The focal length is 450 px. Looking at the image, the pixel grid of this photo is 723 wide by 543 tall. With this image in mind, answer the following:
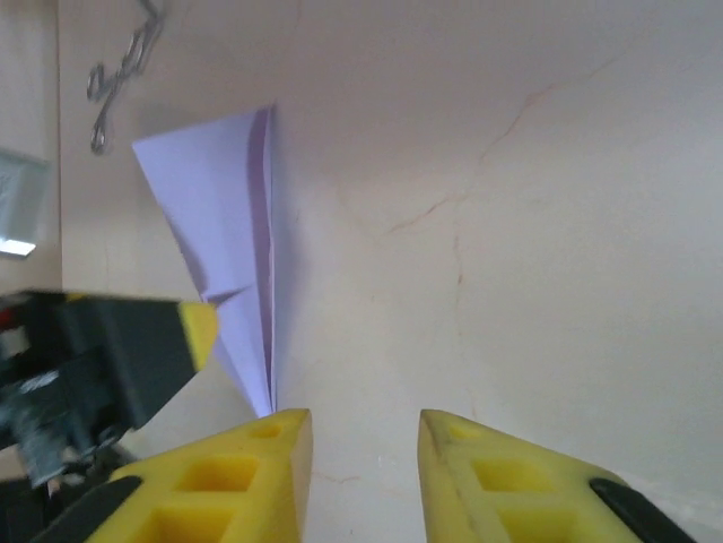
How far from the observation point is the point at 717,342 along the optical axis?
0.13 metres

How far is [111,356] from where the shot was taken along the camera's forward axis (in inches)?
7.21

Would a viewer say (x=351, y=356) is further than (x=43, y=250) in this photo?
No

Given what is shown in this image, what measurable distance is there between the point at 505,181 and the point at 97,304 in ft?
0.57

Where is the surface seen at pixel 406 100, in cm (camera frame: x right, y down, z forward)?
(2.2, -8.1, 21.0)

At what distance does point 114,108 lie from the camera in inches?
19.13

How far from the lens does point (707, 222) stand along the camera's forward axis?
0.13 m

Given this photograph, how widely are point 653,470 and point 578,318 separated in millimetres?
53

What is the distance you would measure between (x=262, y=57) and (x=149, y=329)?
195 mm

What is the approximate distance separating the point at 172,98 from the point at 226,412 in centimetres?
26.9

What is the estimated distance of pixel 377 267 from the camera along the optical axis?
0.733 ft

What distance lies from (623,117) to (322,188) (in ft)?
0.50

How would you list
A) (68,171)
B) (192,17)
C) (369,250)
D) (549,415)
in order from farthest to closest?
(68,171), (192,17), (369,250), (549,415)

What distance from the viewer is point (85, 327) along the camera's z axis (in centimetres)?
18.0

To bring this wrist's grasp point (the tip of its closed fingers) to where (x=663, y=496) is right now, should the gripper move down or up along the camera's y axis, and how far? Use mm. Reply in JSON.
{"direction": "down", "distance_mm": 39}

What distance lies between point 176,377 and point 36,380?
54 millimetres

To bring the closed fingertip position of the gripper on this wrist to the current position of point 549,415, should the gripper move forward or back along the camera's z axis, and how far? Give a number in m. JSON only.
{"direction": "forward", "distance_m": 0.072}

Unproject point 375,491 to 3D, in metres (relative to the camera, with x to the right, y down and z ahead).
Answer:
(0.008, 0.113, 0.227)

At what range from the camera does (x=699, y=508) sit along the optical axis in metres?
0.14

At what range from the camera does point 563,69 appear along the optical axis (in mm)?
161

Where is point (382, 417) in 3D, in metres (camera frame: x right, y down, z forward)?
(0.012, 0.074, 0.223)

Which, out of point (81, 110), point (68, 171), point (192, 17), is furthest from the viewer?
point (68, 171)

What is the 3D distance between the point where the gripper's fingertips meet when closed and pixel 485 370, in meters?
0.10

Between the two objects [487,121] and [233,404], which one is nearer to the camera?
[487,121]

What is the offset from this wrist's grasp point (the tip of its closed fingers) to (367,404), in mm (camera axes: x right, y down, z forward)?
(3, 35, 136)

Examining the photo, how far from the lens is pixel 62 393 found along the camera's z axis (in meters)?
0.17

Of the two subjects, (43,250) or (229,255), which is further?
(43,250)
